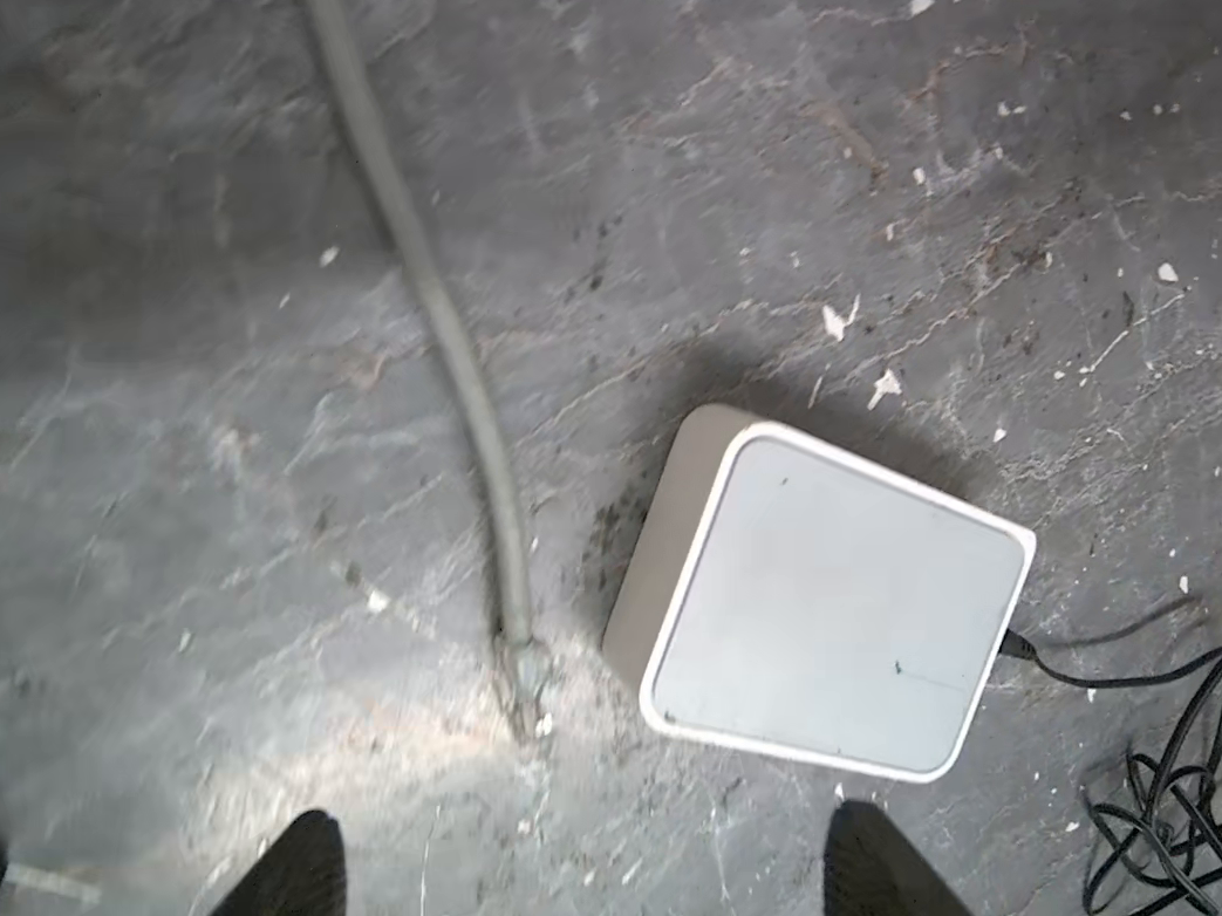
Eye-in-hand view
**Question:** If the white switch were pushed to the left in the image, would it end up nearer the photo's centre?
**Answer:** yes

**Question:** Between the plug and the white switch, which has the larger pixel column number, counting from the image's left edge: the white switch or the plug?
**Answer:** the white switch

